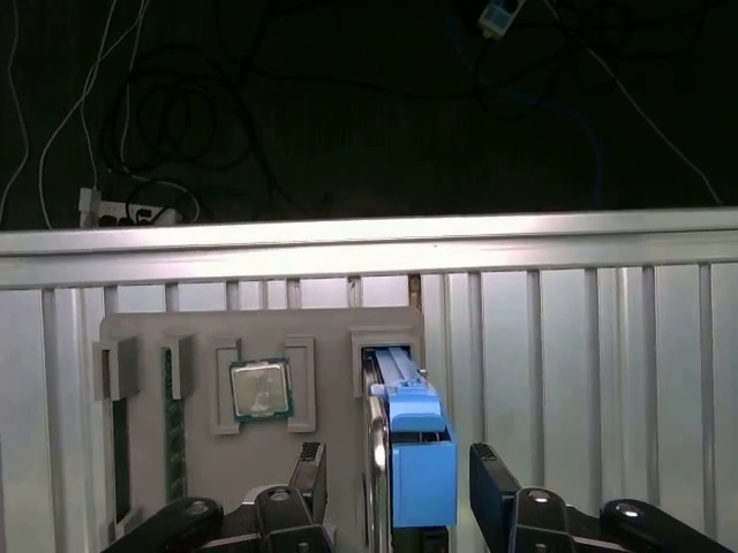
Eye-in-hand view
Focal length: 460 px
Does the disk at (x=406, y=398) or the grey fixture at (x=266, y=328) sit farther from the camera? the grey fixture
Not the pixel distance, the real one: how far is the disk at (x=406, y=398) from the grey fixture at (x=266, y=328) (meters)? approx. 0.162 m
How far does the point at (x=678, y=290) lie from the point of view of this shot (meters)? approx. 0.308 m
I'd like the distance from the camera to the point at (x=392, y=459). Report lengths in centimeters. approx. 14.3 cm
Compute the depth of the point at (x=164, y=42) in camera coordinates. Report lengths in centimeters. approx. 111.4 cm
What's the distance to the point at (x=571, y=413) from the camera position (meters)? approx. 0.307 m
